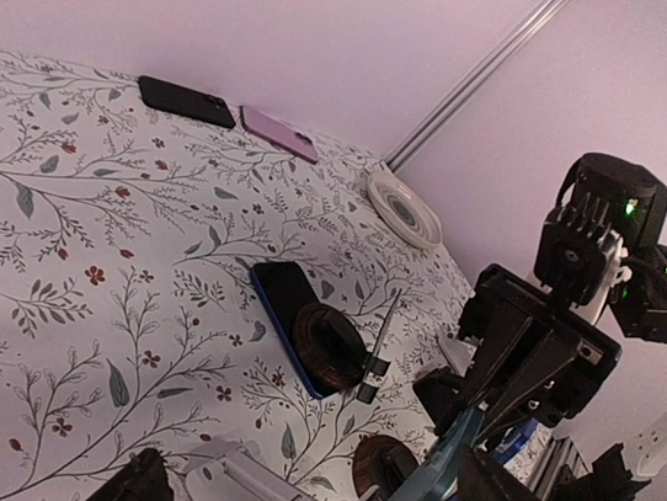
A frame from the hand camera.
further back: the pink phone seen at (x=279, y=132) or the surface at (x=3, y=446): The pink phone seen at (x=279, y=132)
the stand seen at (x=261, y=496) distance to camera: 8.7 inches
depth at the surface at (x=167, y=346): 11.6 inches
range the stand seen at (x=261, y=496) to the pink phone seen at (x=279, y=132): 22.0 inches
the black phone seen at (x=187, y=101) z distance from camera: 20.9 inches
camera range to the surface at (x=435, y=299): 26.1 inches
